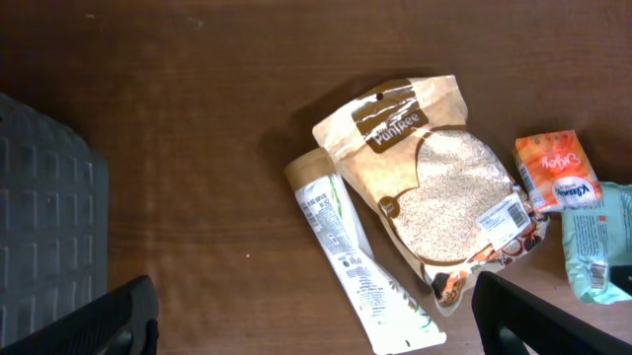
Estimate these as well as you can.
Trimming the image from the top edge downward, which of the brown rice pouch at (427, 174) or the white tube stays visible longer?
the white tube
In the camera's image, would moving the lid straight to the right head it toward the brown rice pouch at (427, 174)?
yes
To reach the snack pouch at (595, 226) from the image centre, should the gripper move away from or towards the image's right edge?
towards
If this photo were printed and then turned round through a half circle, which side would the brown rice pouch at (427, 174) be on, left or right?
left
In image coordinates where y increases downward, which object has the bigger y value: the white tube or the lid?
the white tube
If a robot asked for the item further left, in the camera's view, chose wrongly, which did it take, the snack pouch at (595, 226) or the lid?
the snack pouch
